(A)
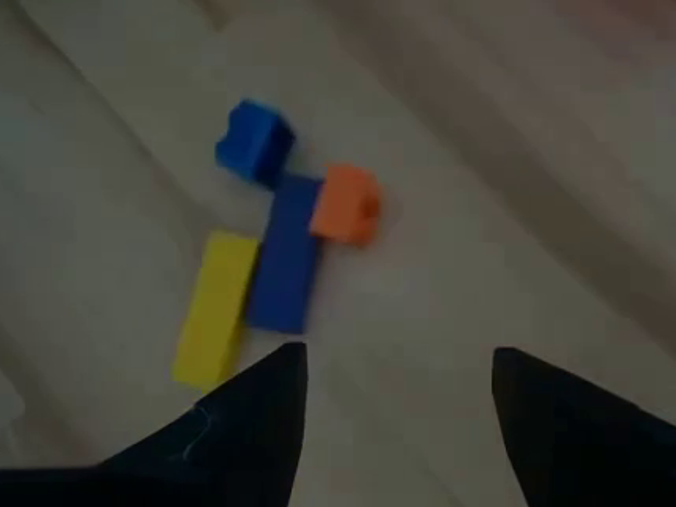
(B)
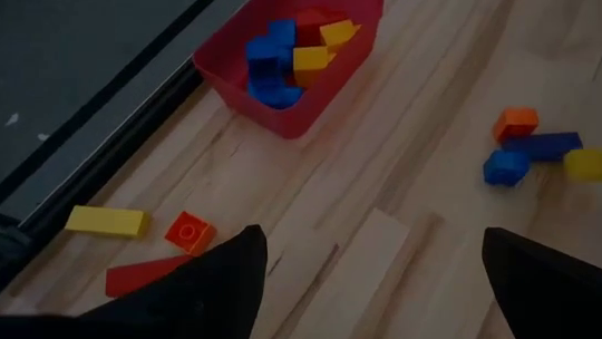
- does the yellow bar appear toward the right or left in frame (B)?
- Left.
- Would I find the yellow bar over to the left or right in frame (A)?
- Left.
